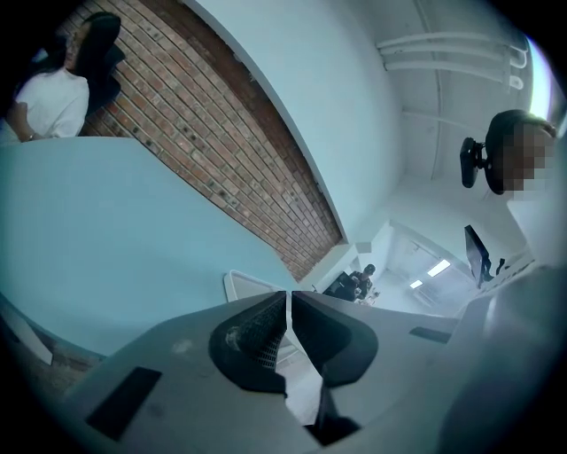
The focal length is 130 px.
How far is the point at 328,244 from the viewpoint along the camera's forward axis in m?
1.740

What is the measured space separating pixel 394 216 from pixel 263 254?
6.333 ft

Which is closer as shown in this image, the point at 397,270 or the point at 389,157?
the point at 389,157

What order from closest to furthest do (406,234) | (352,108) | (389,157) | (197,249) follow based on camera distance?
(197,249) < (352,108) < (389,157) < (406,234)

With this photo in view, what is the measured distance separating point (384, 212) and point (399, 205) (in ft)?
1.023

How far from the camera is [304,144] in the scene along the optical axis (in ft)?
2.562

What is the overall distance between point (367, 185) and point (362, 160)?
13.25 inches

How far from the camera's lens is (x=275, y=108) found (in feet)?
2.127

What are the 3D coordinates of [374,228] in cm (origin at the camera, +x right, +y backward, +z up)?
(123.3, -166.0, -2.2)

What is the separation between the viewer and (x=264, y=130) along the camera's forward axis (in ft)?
2.406

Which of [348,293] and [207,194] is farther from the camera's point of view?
[348,293]

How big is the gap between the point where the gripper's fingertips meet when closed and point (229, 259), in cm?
41.0

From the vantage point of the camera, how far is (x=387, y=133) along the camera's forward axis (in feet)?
3.647

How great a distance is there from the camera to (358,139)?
0.957 m

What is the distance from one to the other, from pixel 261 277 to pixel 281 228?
681 mm

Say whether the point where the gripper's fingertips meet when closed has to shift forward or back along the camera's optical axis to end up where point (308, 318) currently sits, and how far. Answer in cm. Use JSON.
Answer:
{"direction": "back", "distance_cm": 2.9}

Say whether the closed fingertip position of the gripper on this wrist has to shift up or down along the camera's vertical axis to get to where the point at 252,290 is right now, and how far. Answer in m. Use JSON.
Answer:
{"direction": "down", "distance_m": 0.147}

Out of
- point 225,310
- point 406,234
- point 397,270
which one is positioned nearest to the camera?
point 225,310

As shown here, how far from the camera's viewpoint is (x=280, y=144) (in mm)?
830

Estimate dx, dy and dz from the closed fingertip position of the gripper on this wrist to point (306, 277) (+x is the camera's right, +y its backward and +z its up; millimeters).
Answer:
(302, -1718, -665)

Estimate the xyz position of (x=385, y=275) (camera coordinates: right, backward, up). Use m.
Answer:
(4.348, -4.820, -2.105)

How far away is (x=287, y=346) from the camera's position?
0.888 ft

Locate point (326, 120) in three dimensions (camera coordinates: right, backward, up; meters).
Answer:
(0.277, -0.741, 0.717)

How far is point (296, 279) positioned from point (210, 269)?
1.615 metres

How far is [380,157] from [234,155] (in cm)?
152.3

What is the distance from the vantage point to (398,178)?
172.5 centimetres

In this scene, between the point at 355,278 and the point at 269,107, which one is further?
the point at 355,278
